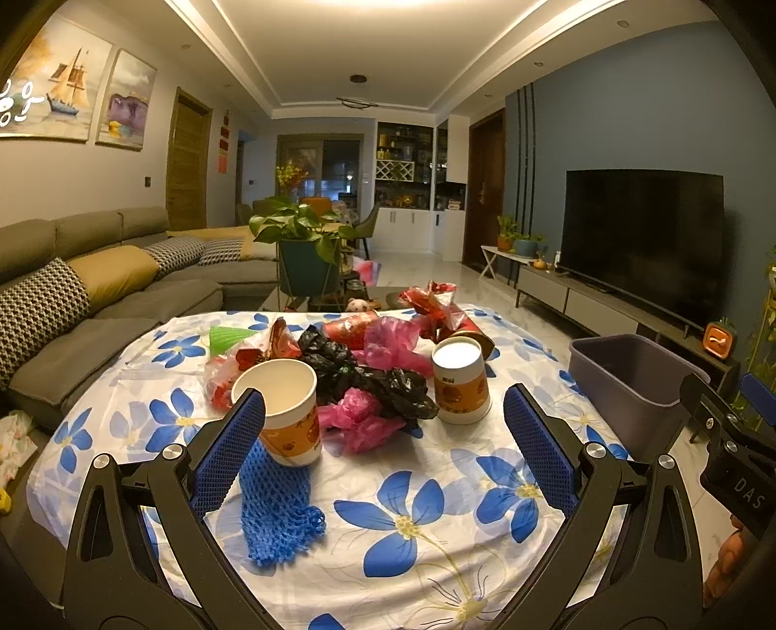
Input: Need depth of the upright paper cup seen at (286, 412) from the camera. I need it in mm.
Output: 200 millimeters.
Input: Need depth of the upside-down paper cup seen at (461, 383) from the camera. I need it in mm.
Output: 292 millimeters.
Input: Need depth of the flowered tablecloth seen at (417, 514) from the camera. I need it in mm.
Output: 206 millimeters.
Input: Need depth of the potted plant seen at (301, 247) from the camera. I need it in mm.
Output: 716 millimeters.
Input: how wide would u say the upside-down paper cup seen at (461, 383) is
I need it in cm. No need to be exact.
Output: 6 centimeters.
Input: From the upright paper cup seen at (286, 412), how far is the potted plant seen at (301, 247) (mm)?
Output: 584 millimeters.
